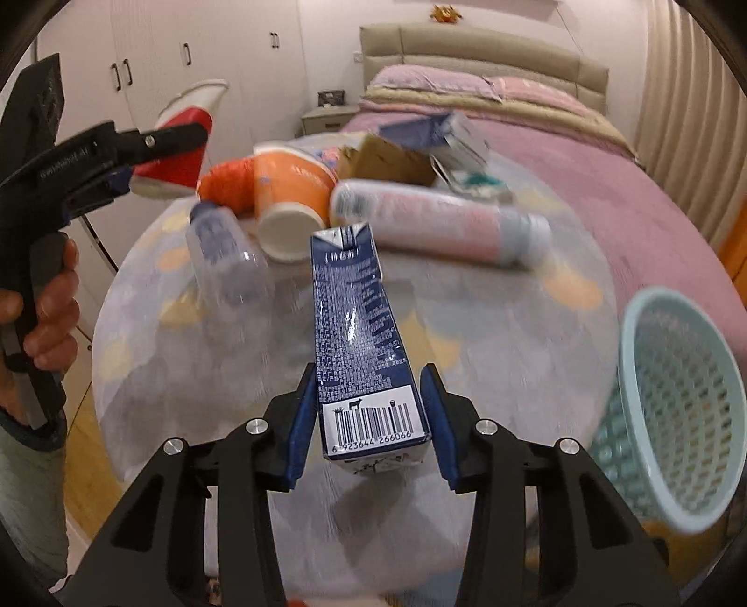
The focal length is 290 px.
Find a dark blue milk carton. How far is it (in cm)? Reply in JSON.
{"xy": [359, 336], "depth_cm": 11.1}
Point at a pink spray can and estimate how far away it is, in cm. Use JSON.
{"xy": [444, 219], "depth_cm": 19.3}
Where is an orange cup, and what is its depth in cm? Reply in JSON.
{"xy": [290, 196], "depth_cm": 21.1}
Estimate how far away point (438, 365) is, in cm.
16.7
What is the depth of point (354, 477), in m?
0.126
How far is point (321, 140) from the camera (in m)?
0.424
